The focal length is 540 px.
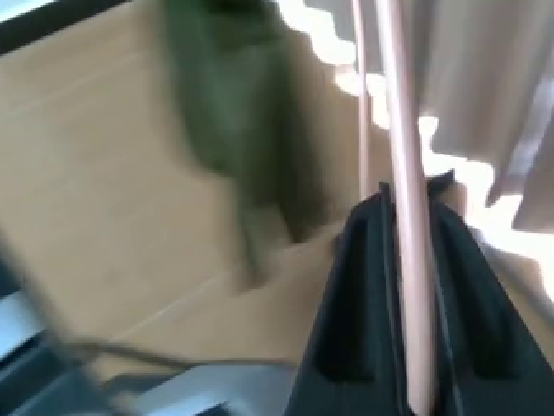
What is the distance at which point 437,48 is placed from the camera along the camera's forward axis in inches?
42.09

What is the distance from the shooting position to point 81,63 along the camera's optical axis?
1.692 metres

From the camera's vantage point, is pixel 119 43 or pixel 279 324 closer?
pixel 279 324

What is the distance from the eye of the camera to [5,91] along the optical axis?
66.54 inches

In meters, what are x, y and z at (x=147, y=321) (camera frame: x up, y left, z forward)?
(-0.249, 0.277, 1.219)

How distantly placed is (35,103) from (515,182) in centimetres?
131.7

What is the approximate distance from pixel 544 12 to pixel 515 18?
57 millimetres

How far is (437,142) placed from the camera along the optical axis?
1.255 meters

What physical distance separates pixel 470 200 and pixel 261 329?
55.7 centimetres

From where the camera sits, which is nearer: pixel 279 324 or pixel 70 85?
pixel 279 324

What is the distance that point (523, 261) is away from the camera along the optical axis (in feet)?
3.612

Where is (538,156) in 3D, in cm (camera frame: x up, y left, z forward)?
(10.3, -51.1, 99.3)

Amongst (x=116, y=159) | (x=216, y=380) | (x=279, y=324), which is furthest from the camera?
(x=116, y=159)

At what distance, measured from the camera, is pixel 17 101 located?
1657 mm

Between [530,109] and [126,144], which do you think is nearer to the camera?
[530,109]

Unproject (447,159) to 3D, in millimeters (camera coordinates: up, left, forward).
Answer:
(116, -408, 1247)

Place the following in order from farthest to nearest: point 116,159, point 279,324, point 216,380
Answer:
point 116,159
point 279,324
point 216,380

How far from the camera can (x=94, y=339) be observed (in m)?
1.219

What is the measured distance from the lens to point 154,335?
119.7 centimetres

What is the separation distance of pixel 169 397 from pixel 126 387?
0.084m

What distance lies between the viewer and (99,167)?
1.476m

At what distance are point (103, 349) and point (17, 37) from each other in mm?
1079

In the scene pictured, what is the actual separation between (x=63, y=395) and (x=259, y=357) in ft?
2.263
